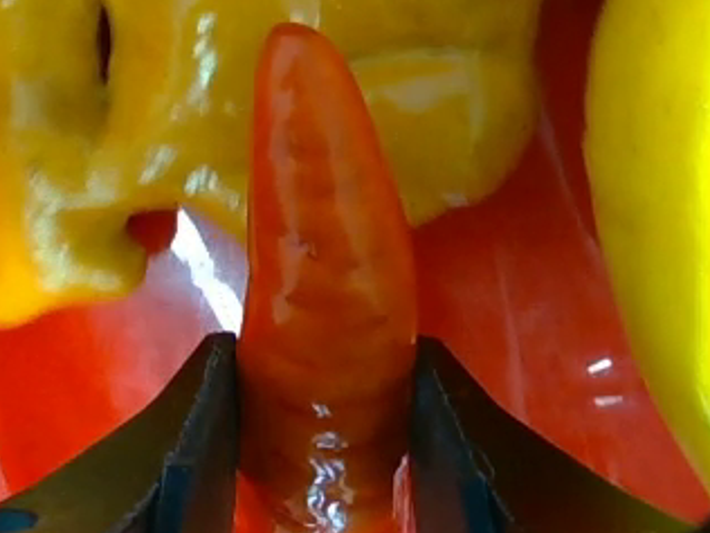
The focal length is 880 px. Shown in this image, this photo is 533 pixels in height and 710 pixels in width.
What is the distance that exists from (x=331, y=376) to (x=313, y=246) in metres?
0.019

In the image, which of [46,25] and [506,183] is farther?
[506,183]

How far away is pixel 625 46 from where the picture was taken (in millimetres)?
114

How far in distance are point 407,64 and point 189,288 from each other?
0.230 ft

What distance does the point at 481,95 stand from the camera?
0.135 m

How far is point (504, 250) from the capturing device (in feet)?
0.550

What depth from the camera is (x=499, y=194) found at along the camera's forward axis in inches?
6.42

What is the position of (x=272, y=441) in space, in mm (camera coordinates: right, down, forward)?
(-12, 25, 128)

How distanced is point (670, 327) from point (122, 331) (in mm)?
112

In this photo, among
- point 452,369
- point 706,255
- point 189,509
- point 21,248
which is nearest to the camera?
point 189,509

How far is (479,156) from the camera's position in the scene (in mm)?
140

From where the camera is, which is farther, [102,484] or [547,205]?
[547,205]

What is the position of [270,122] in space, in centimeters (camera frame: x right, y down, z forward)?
(-1.1, -1.9, 11.6)

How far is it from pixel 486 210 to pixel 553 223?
13 mm

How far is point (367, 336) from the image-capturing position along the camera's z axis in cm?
12.4

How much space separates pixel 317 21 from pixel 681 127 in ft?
0.176

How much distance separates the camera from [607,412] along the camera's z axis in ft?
0.592

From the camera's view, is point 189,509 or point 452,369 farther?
point 452,369

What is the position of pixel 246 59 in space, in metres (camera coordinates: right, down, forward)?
(-0.016, -0.031, 0.131)

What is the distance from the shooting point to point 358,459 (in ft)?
0.427

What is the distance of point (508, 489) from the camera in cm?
8.4

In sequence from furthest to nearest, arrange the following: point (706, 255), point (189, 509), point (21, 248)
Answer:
point (21, 248) > point (706, 255) > point (189, 509)

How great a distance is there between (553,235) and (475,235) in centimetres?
1.5
